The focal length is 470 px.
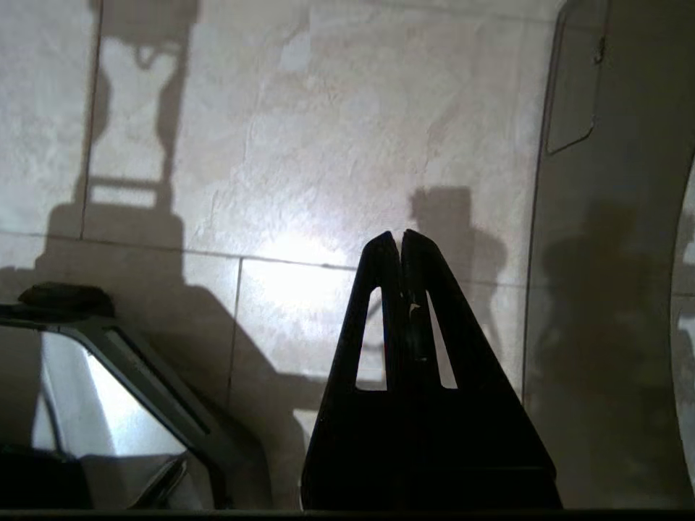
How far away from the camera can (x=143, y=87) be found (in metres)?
0.584

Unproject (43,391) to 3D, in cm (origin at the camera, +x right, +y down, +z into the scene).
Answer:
(-22.1, 9.5, 34.3)

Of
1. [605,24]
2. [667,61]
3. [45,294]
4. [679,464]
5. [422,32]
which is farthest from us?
[422,32]

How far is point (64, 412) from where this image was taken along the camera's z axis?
0.344 metres

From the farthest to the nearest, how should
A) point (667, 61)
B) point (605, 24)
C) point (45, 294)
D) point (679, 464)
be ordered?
point (45, 294)
point (605, 24)
point (667, 61)
point (679, 464)

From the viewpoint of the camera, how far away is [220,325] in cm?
59.6

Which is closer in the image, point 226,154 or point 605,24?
point 605,24

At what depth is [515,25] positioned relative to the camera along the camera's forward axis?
572 mm

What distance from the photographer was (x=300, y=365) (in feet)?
1.962

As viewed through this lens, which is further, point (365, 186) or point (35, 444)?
point (365, 186)

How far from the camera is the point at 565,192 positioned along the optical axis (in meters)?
0.482

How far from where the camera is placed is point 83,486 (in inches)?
13.74

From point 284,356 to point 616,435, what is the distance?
37.8 cm

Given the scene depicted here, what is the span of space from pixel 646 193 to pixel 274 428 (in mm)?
490

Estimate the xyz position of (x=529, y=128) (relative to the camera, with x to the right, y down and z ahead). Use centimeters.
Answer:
(22.8, -16.5, 57.8)

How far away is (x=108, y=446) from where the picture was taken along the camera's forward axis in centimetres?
34.7

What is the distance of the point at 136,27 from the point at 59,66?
10.8 centimetres

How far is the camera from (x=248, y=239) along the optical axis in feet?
1.940

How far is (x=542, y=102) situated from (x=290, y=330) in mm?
426

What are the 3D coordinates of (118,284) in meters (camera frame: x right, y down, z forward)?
(-0.288, 0.030, 0.596)

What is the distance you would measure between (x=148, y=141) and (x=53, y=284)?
0.201 metres

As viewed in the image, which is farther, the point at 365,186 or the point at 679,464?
the point at 365,186

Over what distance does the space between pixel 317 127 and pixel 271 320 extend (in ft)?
0.813
